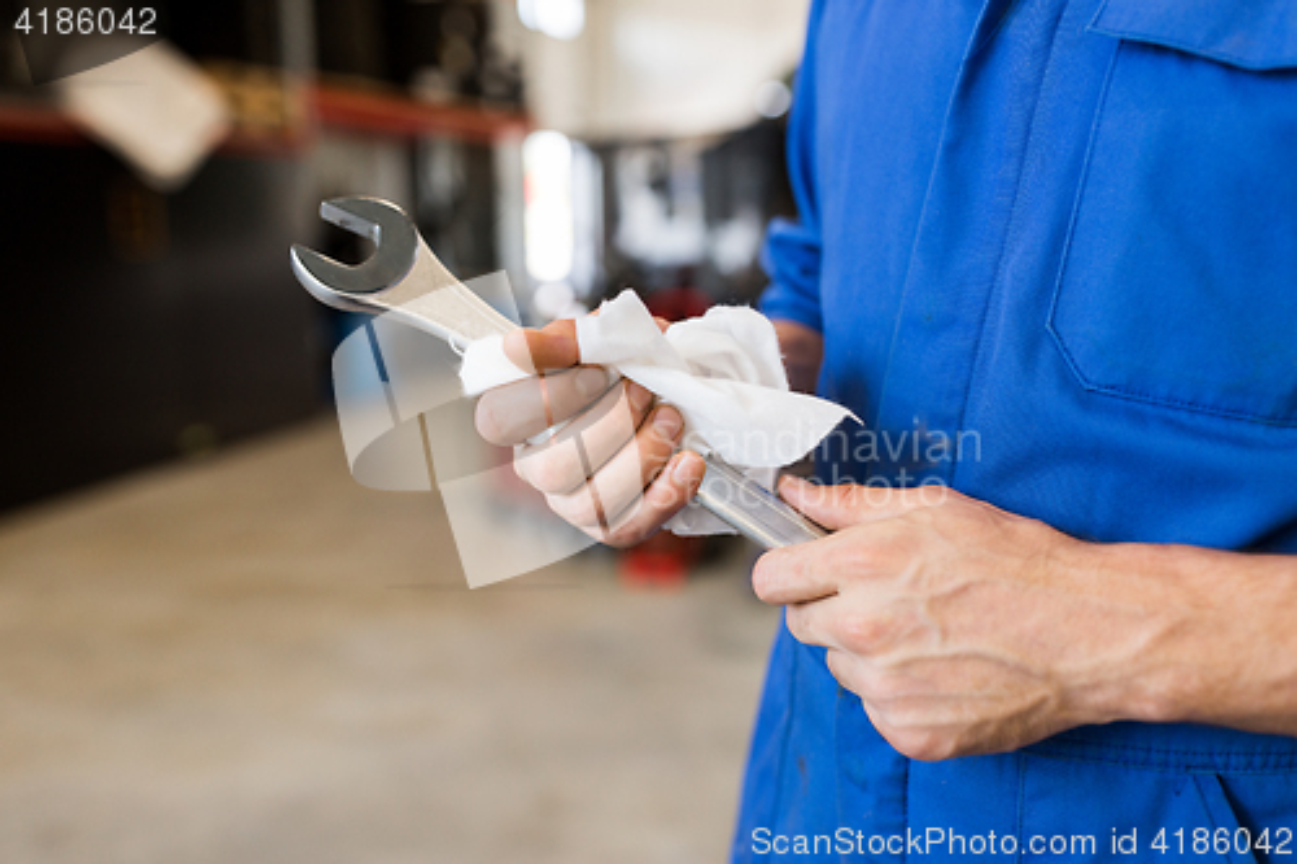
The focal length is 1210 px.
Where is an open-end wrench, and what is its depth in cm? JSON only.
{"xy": [473, 317], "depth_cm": 59.4}
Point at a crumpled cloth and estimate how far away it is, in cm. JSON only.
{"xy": [699, 385], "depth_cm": 59.7}
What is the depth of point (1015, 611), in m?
0.52
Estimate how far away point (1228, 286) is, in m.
0.52
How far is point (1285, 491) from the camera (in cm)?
52.6
